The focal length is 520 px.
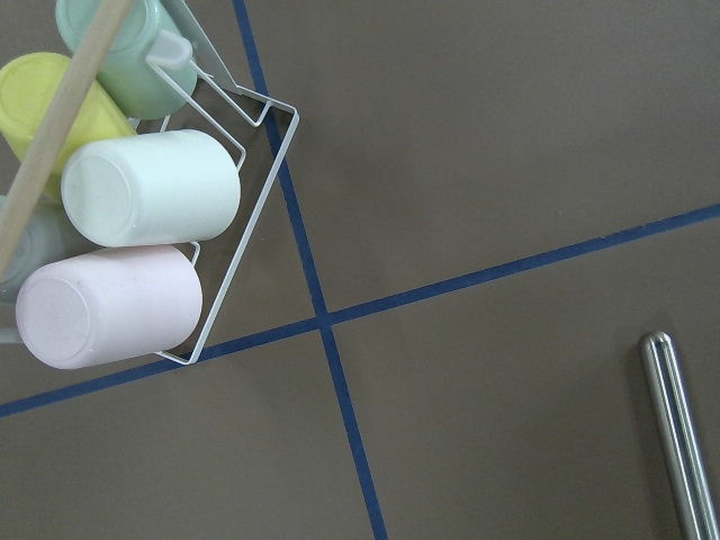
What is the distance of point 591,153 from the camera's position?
426mm

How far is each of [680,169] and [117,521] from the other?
21.00 inches

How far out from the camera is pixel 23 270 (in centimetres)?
28.4

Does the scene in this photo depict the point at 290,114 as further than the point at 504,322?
Yes

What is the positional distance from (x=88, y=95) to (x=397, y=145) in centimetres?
23.2

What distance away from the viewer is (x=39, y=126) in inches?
10.73

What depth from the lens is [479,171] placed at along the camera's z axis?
430 mm

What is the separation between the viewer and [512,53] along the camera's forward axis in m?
0.438

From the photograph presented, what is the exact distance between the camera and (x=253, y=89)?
1.474 feet

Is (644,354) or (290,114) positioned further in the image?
(290,114)

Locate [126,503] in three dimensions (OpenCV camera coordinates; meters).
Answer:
(-0.188, 0.185, 0.419)

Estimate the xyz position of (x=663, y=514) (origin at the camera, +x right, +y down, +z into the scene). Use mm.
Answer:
(229, 183, 394)

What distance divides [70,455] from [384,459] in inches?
10.07

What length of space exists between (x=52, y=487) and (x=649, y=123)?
0.570 meters

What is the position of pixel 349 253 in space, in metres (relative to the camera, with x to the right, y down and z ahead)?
(-0.009, -0.016, 0.430)

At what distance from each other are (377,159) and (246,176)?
0.111 metres

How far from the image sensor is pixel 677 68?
0.429 m

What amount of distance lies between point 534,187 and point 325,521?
0.314 meters

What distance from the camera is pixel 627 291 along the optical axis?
413 mm

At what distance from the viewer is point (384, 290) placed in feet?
1.394
